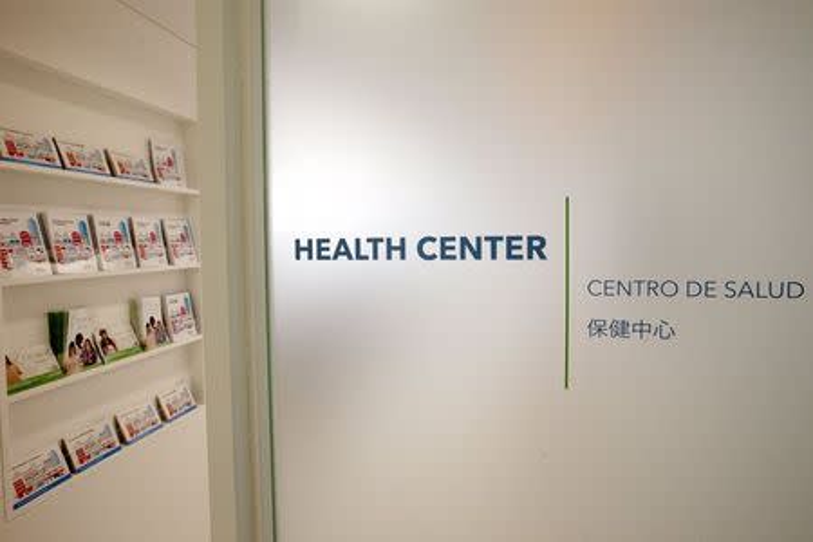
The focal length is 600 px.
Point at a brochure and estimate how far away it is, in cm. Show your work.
Pixel: (37, 476)
Opposite edges: (11, 497), (62, 456)
Apparent span = √((62 - 11)² + (497 - 456)²) = 65 px
Actual span ≈ 15.5 cm
Depth = focal length × actual span / apparent span = 600 × 15.5 / 65 = 143.1 cm
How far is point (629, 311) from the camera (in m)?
0.682
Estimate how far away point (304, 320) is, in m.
0.740
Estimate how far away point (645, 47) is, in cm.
66.6
